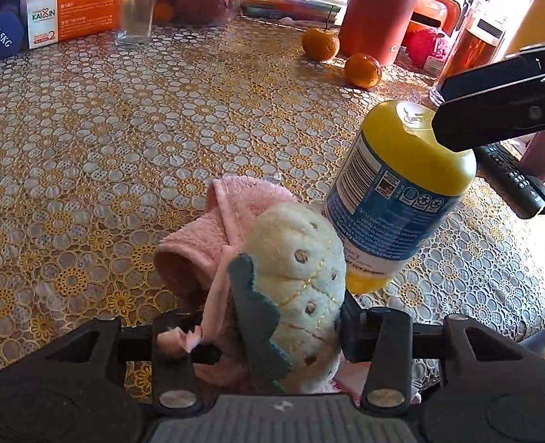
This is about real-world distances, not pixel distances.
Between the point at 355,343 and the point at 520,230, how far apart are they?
0.32m

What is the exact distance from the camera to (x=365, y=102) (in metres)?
0.40

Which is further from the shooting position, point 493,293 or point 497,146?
point 497,146

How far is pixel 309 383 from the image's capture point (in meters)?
0.11

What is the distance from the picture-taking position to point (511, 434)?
0.143 feet

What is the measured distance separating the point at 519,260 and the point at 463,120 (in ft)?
0.81

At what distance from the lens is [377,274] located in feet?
0.59

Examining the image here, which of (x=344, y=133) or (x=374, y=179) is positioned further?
(x=344, y=133)

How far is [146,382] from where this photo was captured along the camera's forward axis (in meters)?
0.15

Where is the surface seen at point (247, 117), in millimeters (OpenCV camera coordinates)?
(-23, -96, 318)

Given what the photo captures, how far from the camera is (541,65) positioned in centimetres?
13.5

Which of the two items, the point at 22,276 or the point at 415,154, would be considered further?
the point at 22,276

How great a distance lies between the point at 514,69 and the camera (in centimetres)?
14.4

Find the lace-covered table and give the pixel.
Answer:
(97, 158)

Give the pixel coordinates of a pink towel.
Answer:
[210, 226]

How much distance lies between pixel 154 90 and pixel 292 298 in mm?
289

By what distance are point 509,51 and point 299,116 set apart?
0.89 meters

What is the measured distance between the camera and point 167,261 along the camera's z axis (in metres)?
0.16

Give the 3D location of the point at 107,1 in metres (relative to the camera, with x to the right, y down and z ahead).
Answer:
(-0.218, -0.283, 0.360)

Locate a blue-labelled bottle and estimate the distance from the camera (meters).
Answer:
(400, 196), 0.147 meters

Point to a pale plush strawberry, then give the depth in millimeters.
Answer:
(300, 267), 109 millimeters
